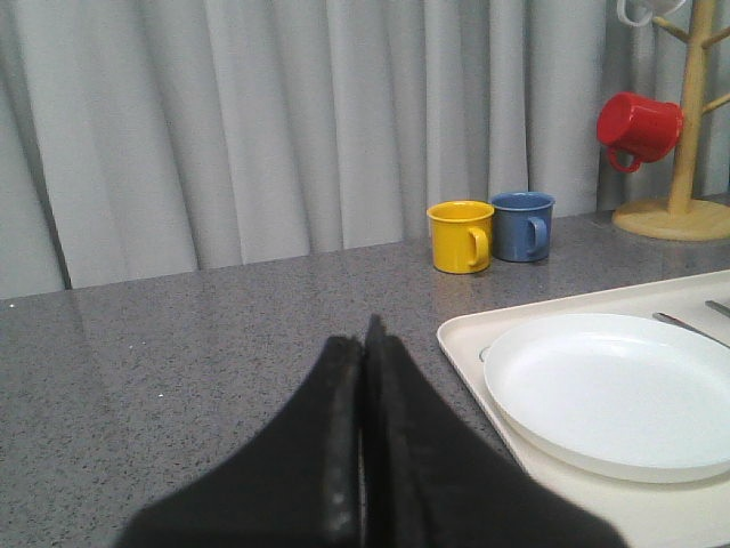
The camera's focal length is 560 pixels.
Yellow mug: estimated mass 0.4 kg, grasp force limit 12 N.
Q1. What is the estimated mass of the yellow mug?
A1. 0.4 kg

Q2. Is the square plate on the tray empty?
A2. The plate on the tray is round, not square, and it is empty.

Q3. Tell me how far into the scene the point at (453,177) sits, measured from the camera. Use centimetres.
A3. 76.6

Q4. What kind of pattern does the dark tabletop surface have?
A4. Fine speckles

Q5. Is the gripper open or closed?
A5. Closed

